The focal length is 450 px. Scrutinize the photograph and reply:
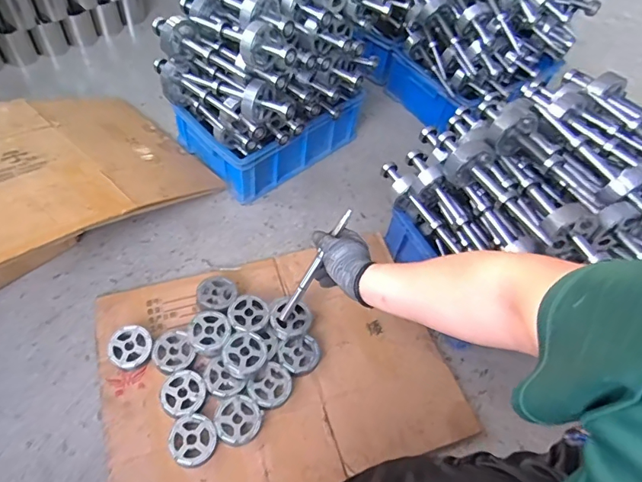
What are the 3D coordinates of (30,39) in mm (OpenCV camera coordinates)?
(-868, -602, 1282)

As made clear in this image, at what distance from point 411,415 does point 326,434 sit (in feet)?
0.507

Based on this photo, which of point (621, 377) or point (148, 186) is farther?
point (148, 186)

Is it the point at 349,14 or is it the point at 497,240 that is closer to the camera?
the point at 497,240

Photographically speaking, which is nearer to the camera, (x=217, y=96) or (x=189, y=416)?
(x=189, y=416)

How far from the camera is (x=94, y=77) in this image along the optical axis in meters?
1.472

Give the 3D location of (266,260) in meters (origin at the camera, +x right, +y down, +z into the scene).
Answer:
(-0.118, 0.042, 0.962)

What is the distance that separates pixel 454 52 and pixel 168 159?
2.448 ft

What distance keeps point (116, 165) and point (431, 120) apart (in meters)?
0.867

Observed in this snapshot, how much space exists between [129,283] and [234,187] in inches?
12.91

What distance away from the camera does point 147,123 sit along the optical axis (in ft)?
3.784

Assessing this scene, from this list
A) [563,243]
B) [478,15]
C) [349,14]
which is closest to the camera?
[563,243]

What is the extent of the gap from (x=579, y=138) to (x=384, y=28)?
77.1 centimetres

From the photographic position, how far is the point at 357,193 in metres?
1.119

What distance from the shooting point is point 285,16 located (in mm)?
828

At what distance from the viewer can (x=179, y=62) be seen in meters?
0.896

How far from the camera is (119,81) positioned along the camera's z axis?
1.521 m

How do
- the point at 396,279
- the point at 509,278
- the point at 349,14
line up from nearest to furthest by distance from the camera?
the point at 509,278
the point at 396,279
the point at 349,14

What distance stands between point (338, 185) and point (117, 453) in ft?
2.534

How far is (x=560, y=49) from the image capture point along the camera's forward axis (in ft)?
4.047

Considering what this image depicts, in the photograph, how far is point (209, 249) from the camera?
0.972 m

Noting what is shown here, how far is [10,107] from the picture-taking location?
973 millimetres

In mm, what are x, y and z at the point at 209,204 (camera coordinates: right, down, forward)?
(-274, -90, 1072)
